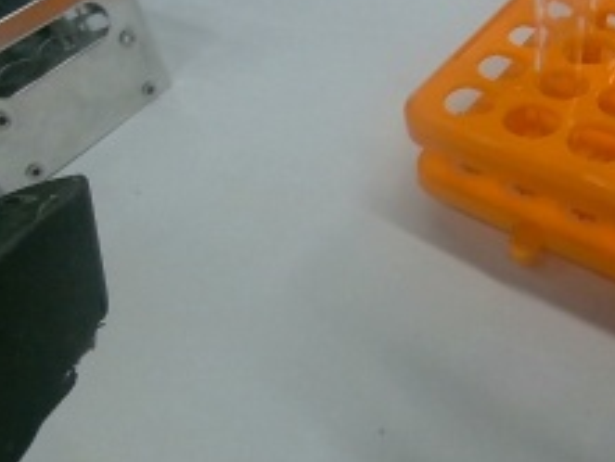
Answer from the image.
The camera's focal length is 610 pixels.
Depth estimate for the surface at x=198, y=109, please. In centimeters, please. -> 31.2 cm
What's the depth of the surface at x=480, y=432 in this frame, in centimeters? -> 17.9 cm
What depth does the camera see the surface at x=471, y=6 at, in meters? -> 0.327 m
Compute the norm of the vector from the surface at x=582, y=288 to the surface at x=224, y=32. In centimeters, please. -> 25.3 cm
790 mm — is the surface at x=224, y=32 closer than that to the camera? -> yes
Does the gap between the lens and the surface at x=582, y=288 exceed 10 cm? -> yes
